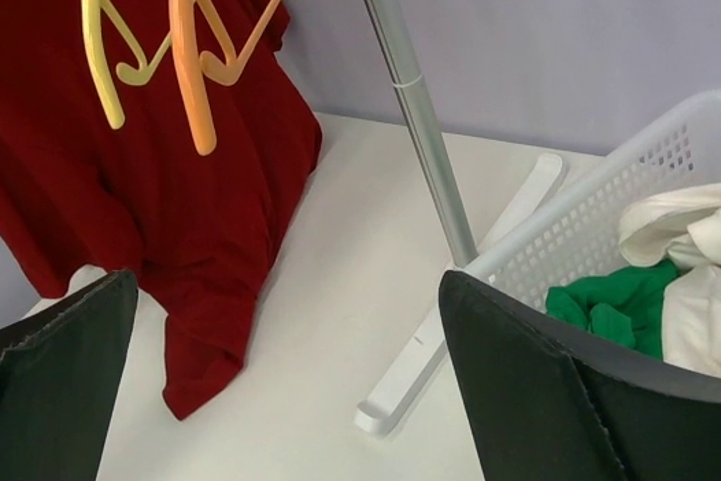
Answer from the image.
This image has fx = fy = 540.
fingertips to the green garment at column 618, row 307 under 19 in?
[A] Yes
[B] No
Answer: A
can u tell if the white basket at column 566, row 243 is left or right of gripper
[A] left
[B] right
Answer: B
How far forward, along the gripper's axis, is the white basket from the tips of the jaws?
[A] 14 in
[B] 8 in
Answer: B
